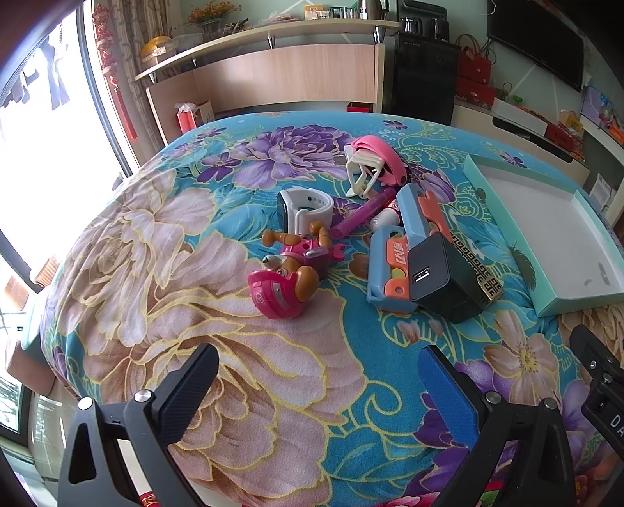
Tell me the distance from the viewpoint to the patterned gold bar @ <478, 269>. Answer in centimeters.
15.8 cm
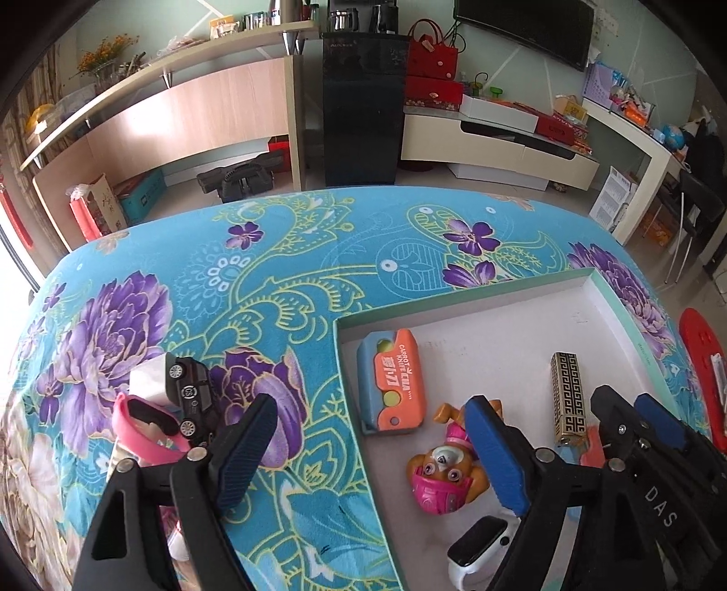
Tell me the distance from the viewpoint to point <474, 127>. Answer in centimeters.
99.1 cm
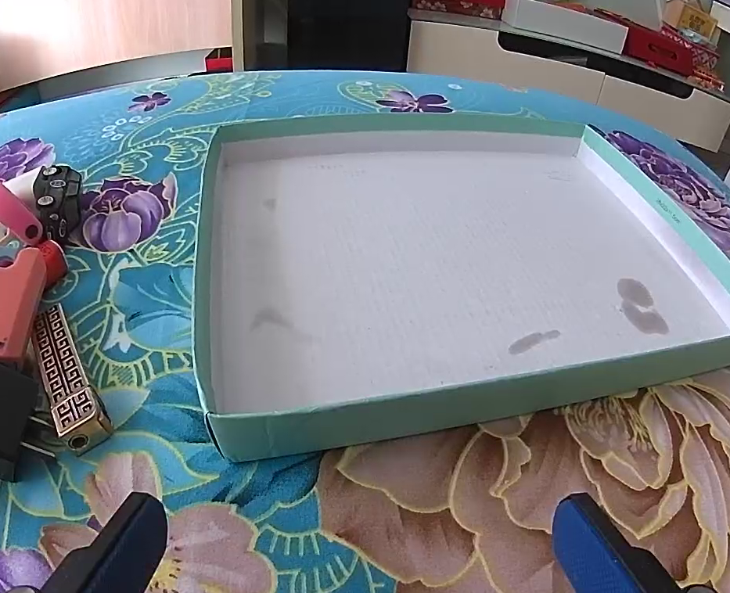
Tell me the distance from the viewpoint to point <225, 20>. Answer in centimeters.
125.9 cm
